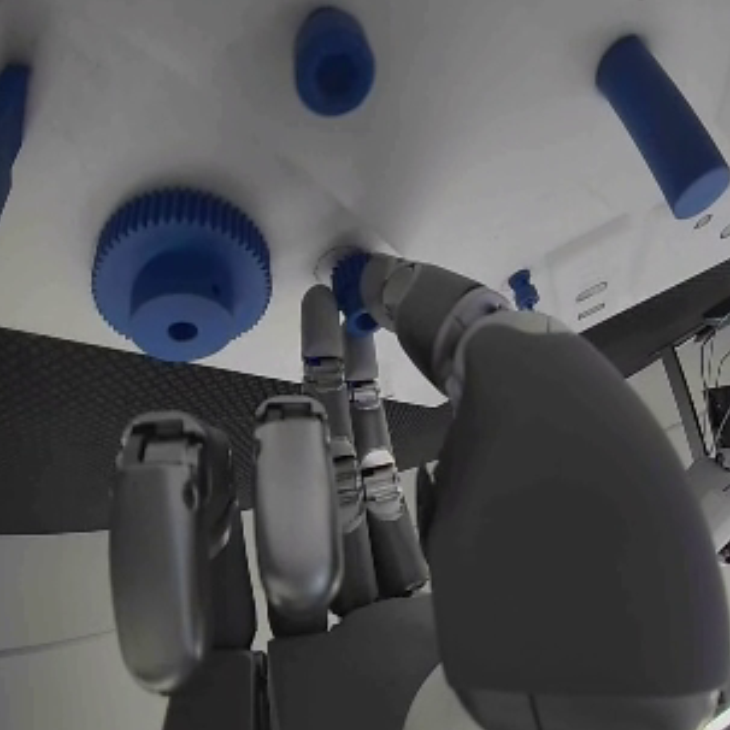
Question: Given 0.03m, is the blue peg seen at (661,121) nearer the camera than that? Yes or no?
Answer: no

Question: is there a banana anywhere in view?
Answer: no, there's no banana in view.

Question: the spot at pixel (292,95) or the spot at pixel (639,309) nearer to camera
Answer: The spot at pixel (292,95) is closer to the camera.

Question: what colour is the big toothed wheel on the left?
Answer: blue

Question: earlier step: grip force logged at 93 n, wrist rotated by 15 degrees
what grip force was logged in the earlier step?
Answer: the grip force logged was 93 n.

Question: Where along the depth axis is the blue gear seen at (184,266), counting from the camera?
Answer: Its depth is about 0.092m.

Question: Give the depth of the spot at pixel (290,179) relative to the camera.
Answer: 0.097m from the camera.

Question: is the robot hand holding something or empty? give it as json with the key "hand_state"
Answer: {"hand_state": "holding something"}

